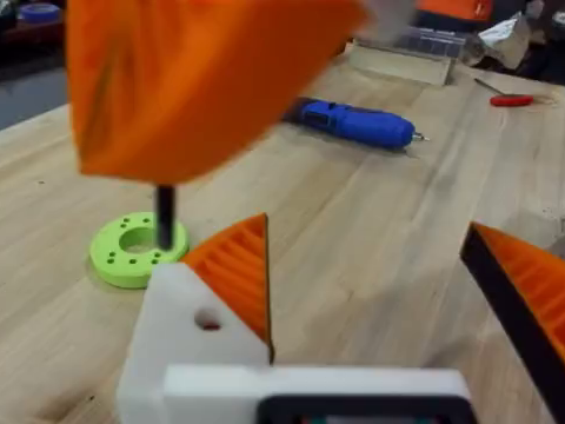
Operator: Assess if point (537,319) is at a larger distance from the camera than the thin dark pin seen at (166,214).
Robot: Yes
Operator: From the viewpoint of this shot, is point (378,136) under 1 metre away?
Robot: Yes
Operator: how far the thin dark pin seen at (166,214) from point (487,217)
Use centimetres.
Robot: Close to 46.4 centimetres.
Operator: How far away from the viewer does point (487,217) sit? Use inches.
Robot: Its depth is about 19.3 inches.
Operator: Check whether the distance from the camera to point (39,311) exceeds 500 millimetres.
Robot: No
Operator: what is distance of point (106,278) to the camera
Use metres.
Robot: It's roughly 0.366 metres from the lens.
